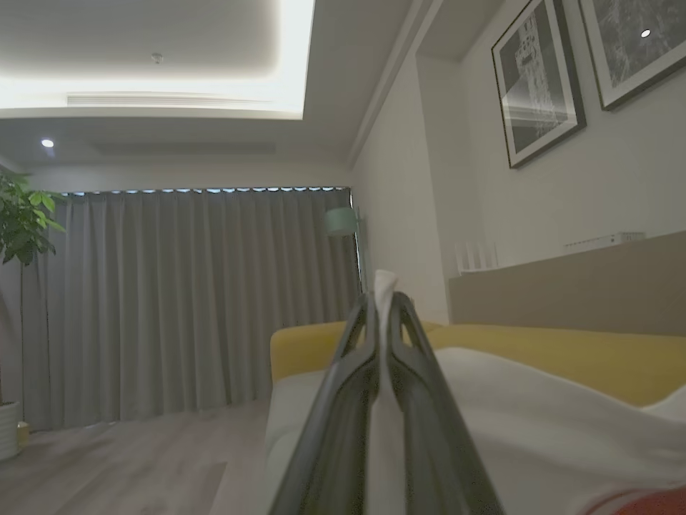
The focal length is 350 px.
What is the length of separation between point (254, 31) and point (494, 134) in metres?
1.598

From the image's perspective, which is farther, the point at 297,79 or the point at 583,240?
the point at 297,79

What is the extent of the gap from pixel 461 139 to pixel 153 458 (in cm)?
263.4

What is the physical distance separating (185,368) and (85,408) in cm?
84.6

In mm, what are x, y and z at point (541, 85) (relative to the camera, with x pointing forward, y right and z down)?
(1358, 806, -704)

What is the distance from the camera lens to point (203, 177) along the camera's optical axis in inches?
143.10

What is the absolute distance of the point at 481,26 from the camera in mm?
1771

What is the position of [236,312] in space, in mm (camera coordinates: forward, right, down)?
(3462, -1018, 538)

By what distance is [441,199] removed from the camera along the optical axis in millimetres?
1846

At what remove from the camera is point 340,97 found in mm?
2776

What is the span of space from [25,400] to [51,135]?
2.211 metres

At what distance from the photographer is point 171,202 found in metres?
3.561

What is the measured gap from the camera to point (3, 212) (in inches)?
95.68

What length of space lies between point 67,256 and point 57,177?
0.741 m

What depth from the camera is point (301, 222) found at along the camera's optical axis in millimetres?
3739

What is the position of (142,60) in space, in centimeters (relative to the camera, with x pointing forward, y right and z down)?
(244.9, -131.6, -129.9)

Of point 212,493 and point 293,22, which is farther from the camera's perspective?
point 293,22

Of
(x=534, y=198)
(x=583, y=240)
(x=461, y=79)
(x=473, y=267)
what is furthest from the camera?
(x=461, y=79)

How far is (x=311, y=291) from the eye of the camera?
142.56 inches

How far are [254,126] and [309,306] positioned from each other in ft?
5.687

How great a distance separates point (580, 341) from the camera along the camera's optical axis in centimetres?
68.2

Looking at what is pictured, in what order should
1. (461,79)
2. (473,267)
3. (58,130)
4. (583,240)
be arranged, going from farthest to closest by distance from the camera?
(58,130), (461,79), (473,267), (583,240)

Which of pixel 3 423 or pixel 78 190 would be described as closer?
pixel 3 423
